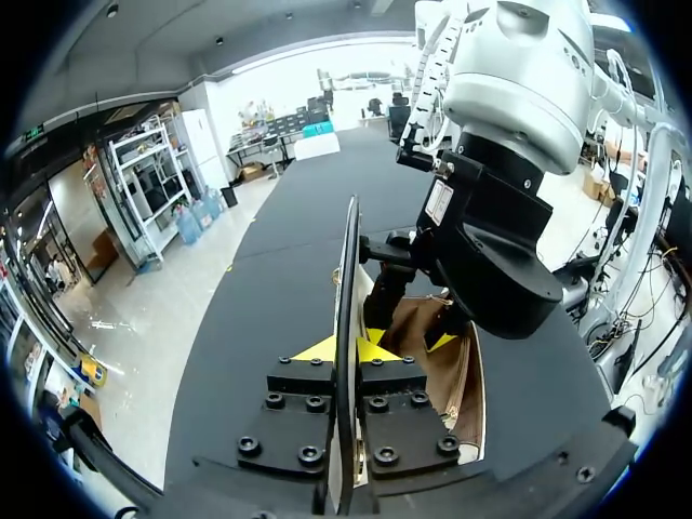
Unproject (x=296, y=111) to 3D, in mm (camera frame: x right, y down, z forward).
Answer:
(-1147, -3416, 4503)

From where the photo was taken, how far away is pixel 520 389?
0.653ft

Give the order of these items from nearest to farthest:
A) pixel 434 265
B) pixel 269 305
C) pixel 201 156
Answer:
pixel 434 265
pixel 269 305
pixel 201 156

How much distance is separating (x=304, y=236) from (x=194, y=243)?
300.0 cm

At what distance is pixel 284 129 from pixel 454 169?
5.49m

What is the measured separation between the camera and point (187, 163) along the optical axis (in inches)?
134.89

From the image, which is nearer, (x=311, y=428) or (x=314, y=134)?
(x=311, y=428)

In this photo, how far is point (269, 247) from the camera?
0.60 meters

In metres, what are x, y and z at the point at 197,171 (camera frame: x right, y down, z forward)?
(-2.920, -1.699, 3.588)

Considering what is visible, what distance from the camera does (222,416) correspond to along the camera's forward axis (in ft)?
0.81

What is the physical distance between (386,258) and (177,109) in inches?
231.19

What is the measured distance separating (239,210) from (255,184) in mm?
1344

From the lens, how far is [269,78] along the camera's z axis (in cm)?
410.4

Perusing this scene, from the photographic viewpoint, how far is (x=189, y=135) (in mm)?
3339

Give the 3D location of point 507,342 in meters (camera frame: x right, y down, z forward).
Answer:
(0.241, 0.126, 0.261)

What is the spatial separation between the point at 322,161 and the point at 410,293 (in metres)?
1.14

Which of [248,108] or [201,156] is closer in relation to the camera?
[201,156]

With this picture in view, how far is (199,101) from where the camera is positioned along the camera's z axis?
371.9 cm

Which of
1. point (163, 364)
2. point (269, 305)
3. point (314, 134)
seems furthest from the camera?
point (314, 134)

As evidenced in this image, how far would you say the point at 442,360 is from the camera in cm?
23.1

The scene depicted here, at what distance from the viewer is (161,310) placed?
1.75 metres

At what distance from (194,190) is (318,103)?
322.6 cm

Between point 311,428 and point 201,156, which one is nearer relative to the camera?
point 311,428
